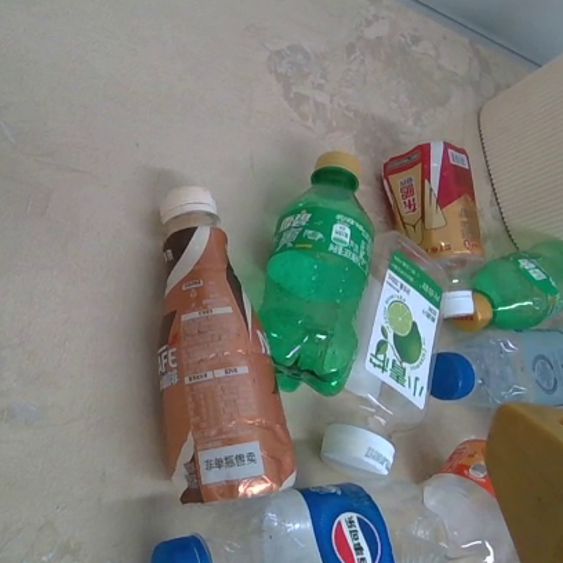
**Question:** If you use the green bottle located at [315, 280] as a reference, is the brown bottle located at [213, 377] on the left or the right in the photo?
**Answer:** left

**Question:** Down or up in the picture: which way must the green bottle located at [315, 280] go to end up at the brown bottle located at [213, 377]?
**Answer:** down

**Question:** Does the brown bottle located at [213, 377] stay within the width that fits between gripper fingers opened to 4.2 centimeters? Yes or no?
**Answer:** no

